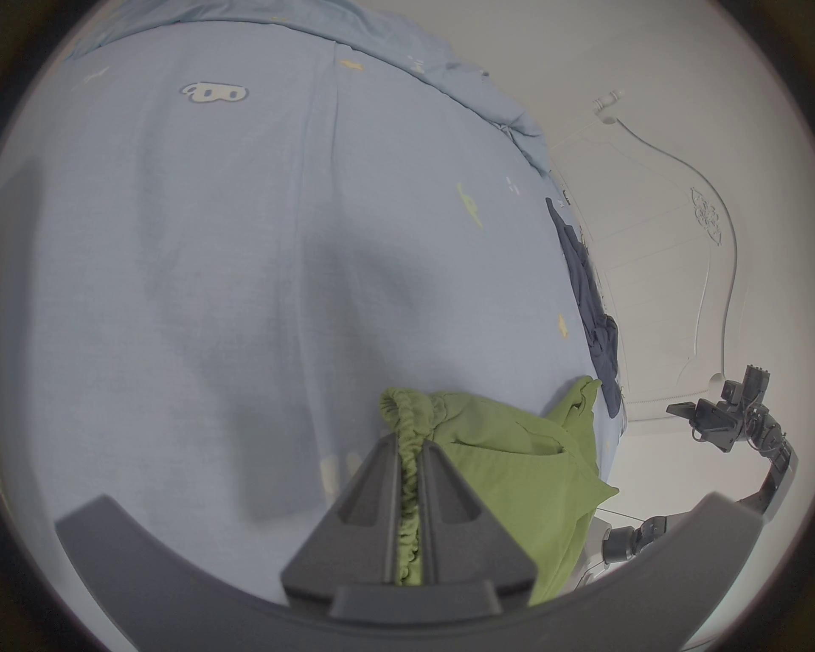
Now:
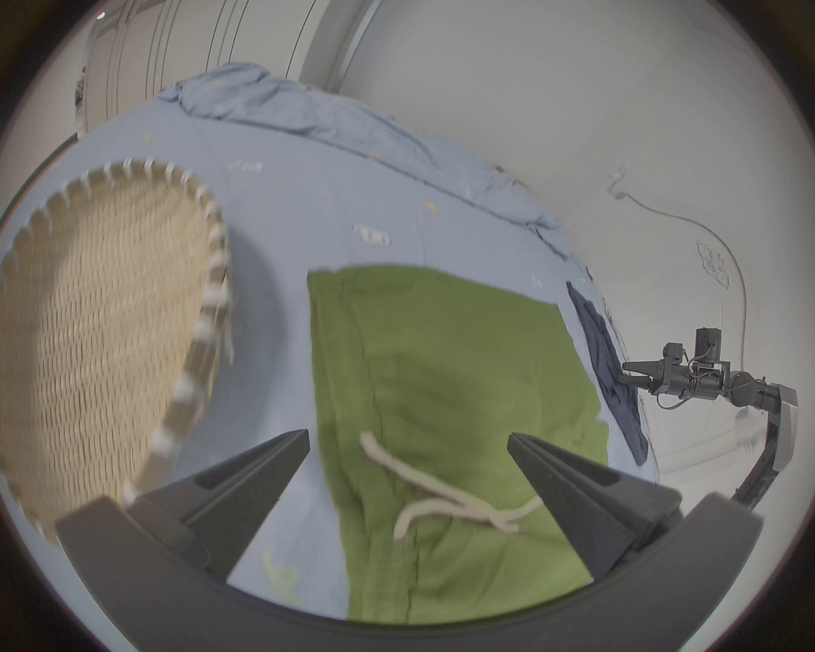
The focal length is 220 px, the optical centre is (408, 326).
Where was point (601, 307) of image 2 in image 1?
[579, 235]
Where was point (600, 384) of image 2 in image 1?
[582, 327]
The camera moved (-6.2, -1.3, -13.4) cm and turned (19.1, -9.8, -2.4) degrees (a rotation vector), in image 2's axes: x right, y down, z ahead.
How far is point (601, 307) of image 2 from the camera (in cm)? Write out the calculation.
Match in image 1: (579, 235)
Lens distortion: too large to triangulate
Estimated depth ~ 77.6 cm
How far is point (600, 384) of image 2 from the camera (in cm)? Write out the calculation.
Match in image 1: (582, 327)
Lens distortion: too large to triangulate
Estimated depth ~ 41.7 cm
